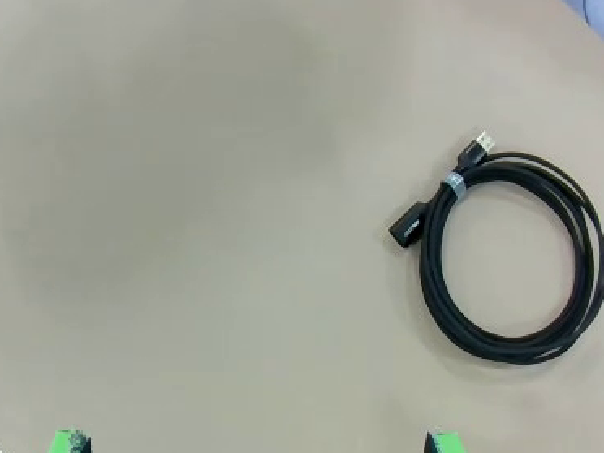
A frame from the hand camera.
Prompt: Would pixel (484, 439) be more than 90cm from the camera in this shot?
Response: no

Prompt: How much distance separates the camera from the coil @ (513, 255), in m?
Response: 0.413m

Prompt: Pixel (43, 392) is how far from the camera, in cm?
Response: 36.4cm

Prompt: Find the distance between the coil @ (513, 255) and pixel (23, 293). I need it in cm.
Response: 35.6cm

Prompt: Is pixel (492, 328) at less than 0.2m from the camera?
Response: no

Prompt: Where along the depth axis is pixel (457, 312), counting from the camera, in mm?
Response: 385mm

